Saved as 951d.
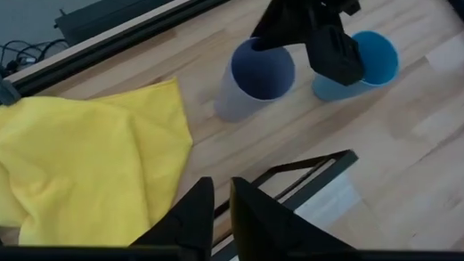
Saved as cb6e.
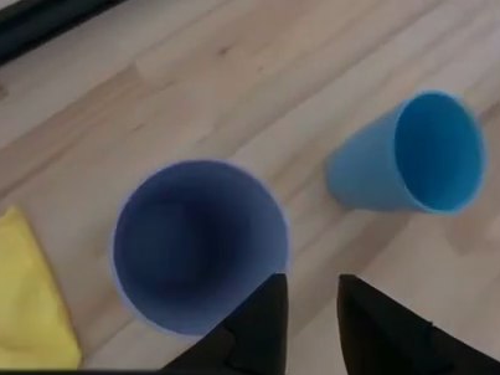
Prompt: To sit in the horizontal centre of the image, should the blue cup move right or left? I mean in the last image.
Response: Left

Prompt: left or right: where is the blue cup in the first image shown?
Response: Right

